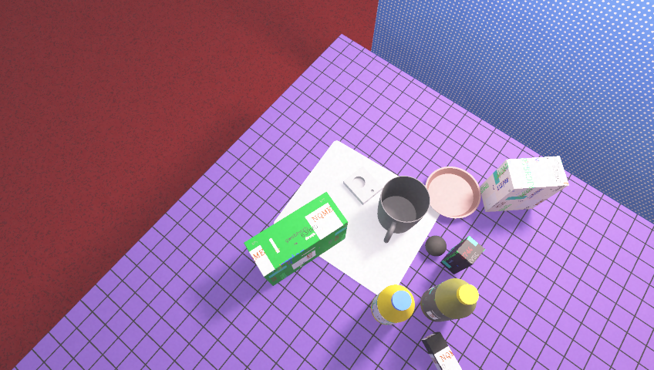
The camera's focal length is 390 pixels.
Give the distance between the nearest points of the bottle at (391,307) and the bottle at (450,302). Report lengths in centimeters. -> 3.7cm
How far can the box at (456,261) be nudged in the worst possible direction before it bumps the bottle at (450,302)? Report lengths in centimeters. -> 3.9cm
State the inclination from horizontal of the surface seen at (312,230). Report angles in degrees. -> 0 degrees
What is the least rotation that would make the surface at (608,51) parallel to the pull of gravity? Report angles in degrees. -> 0 degrees
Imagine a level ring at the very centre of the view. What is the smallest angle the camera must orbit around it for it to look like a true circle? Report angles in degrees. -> 22 degrees
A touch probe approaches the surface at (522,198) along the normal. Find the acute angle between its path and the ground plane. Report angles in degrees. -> 0 degrees
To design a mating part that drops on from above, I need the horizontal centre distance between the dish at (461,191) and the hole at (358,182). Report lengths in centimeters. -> 20.3cm
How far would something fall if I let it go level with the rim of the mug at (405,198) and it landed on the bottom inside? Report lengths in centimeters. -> 9.8cm
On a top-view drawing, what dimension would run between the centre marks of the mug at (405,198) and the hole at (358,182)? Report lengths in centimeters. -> 10.7cm
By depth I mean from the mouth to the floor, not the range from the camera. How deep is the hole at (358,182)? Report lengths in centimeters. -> 1.1cm
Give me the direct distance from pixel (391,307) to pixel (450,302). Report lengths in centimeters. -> 9.5cm
